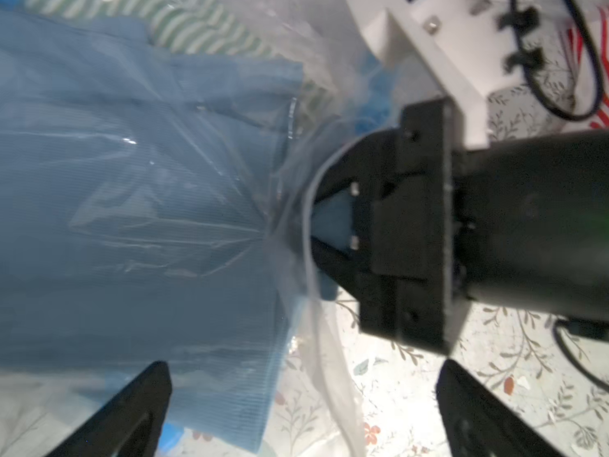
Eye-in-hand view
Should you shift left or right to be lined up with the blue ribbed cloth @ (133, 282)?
Left
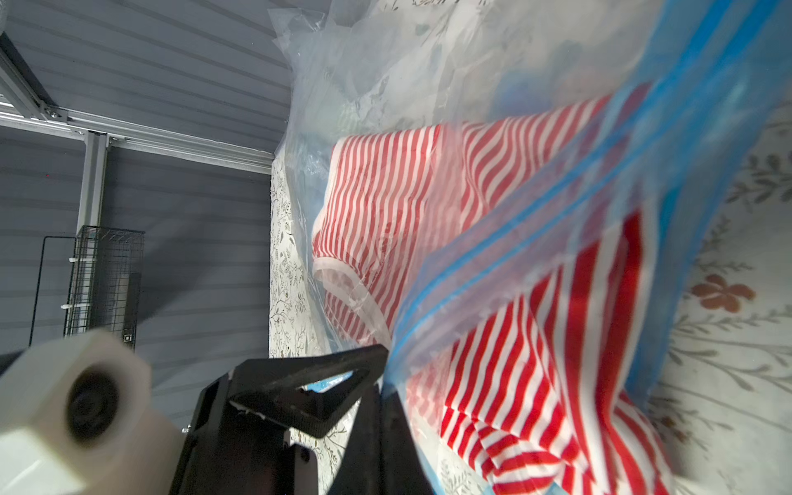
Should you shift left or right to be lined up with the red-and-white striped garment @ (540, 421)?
Right
